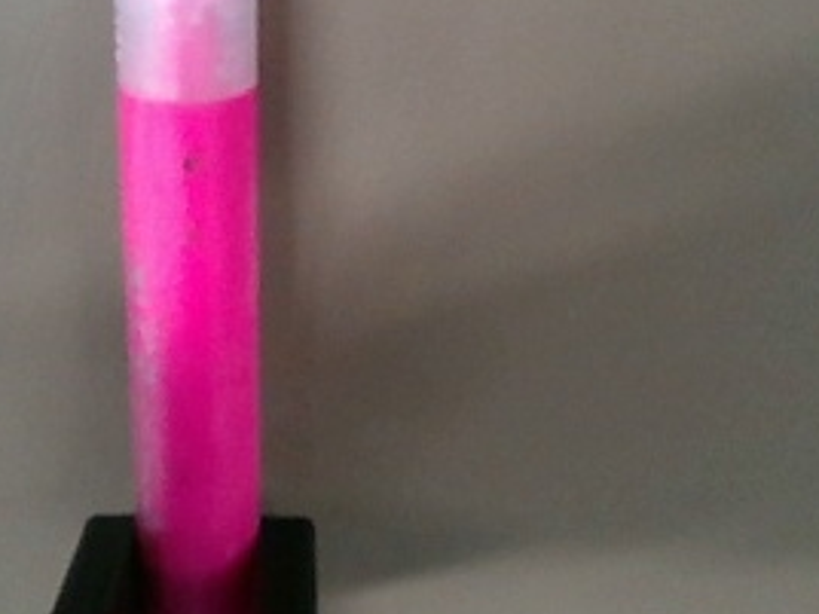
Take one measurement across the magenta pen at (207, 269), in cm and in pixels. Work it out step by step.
Physical size ≈ 1.5 cm
Edges: (126, 270), (257, 269)
Size in the image = sqrt((257 - 126)^2 + (270 - 269)^2) = 131 px
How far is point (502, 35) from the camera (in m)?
0.134
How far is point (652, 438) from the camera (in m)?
0.154
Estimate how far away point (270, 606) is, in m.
0.134
